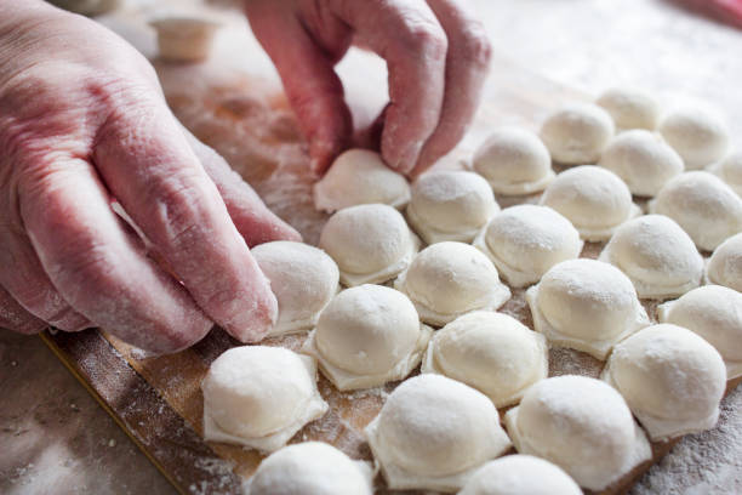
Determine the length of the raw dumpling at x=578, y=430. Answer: Approx. 3.6 centimeters
